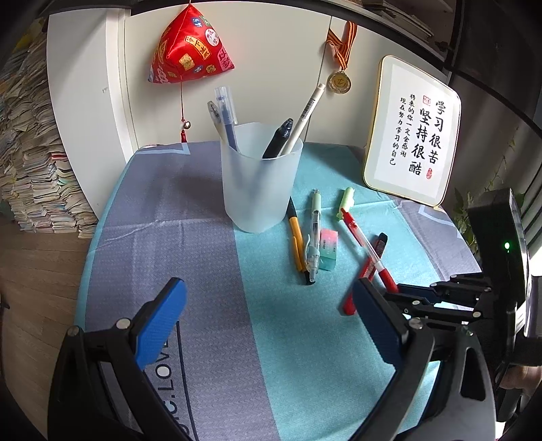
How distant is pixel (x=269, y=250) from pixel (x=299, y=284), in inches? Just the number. 1.9
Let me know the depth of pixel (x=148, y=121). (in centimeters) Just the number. 46.1
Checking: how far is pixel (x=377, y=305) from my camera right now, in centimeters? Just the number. 8.0
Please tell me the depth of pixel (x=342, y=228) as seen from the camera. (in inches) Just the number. 9.7
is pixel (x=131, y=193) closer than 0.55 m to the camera yes
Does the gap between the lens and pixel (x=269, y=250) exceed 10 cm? yes
